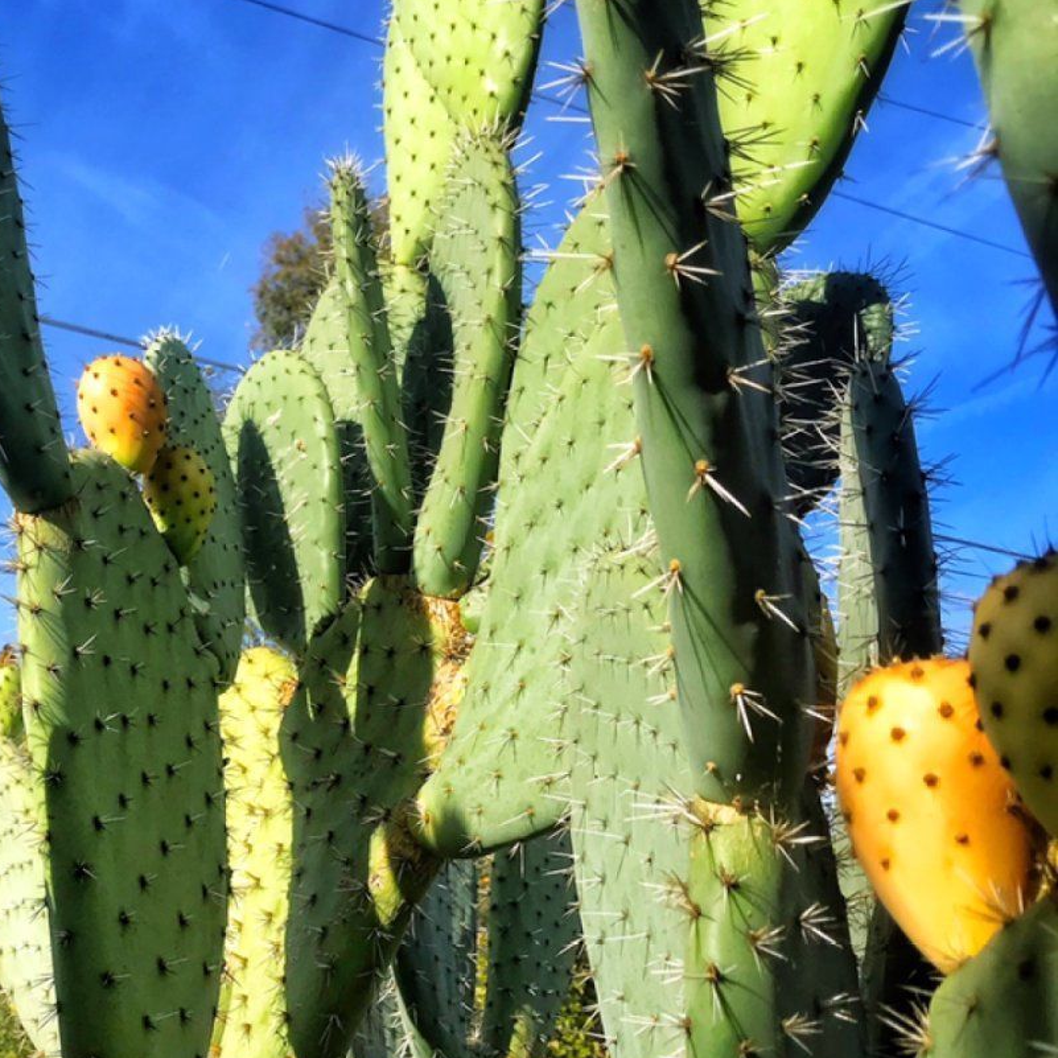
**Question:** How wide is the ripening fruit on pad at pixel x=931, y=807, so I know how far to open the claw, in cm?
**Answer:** About 4.6 cm.

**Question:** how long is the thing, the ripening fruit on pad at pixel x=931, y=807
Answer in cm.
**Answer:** About 8.2 cm.

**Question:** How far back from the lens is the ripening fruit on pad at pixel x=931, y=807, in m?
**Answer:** About 0.699 m.

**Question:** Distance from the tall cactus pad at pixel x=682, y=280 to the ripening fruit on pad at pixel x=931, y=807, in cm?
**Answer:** About 16.0 cm.

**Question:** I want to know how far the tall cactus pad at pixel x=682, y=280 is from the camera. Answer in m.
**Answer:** About 0.697 m.

